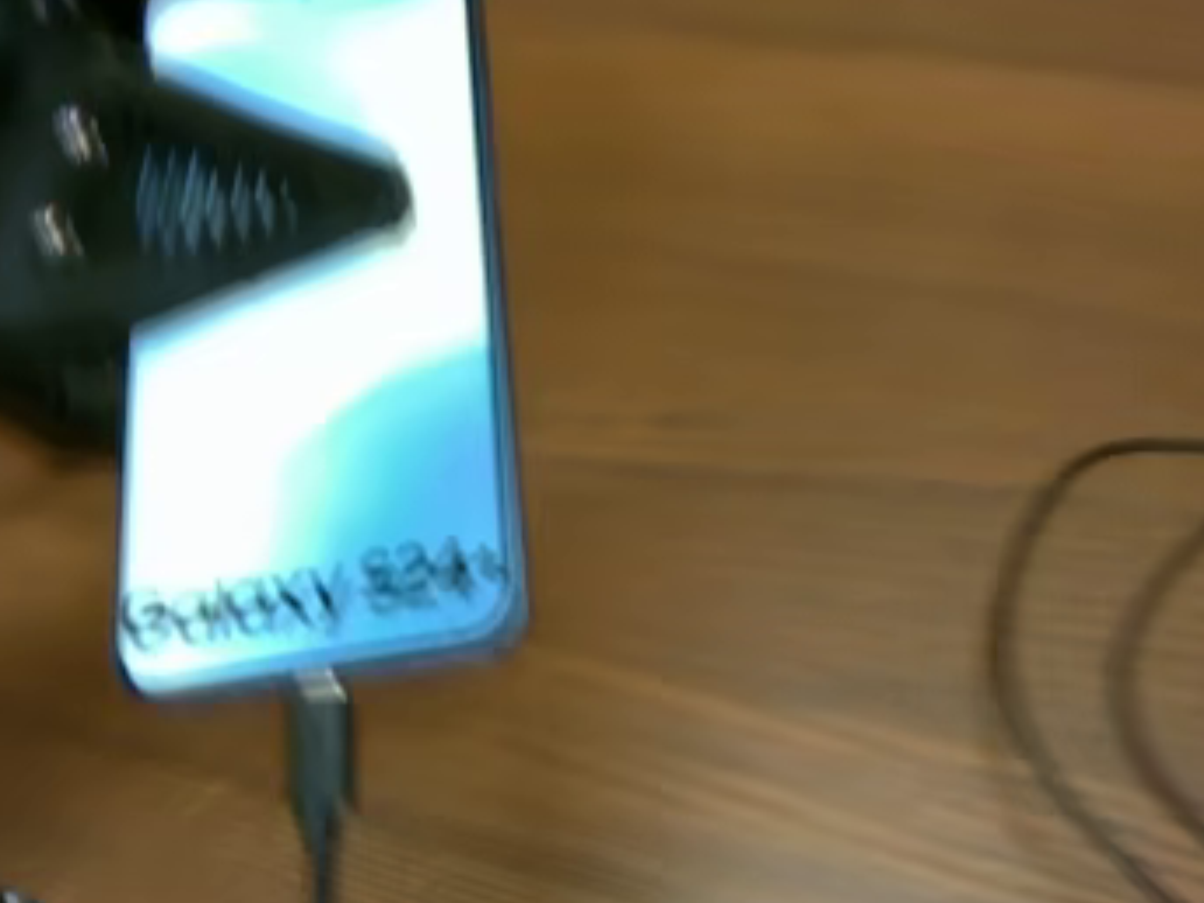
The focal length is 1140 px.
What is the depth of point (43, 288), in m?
0.21
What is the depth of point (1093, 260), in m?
0.51
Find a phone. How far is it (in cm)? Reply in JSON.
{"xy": [323, 498], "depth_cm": 20.6}
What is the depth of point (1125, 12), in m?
0.59
